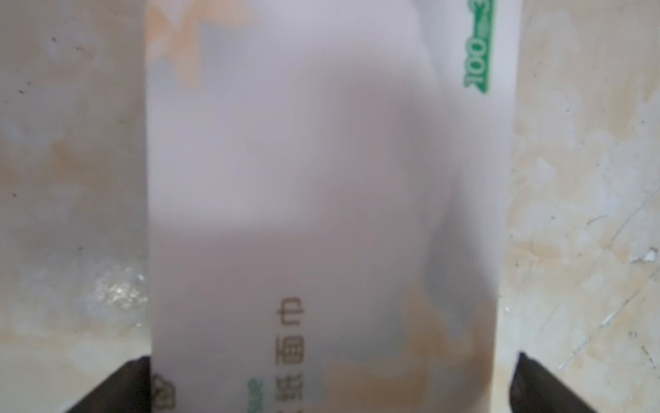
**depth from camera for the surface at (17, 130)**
Around 11.7cm.

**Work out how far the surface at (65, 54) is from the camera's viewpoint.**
Estimated at 11.5cm.

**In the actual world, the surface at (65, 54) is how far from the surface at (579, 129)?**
Around 19.5cm.

